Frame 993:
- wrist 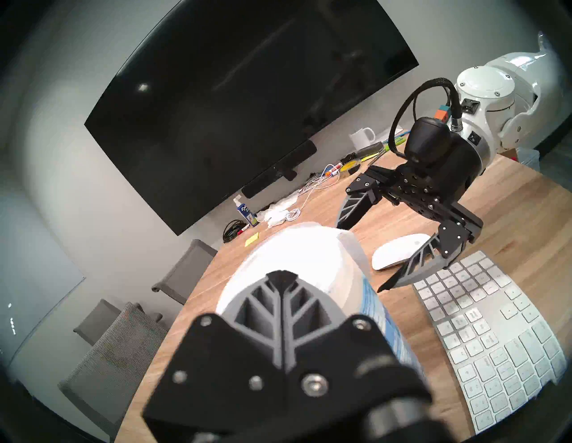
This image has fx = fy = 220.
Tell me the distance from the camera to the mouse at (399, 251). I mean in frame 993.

around 36.9 cm

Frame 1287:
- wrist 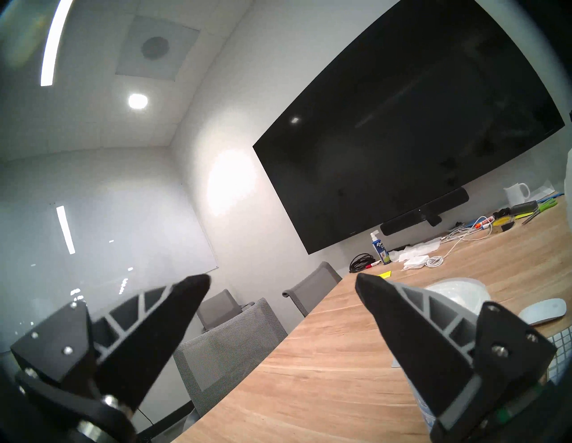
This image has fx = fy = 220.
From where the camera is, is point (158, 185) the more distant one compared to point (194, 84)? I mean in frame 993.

yes

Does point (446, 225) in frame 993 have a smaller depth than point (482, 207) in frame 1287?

yes

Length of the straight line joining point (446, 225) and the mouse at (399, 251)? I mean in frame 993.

around 19.1 cm

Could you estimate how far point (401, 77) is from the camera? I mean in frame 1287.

around 96.9 cm

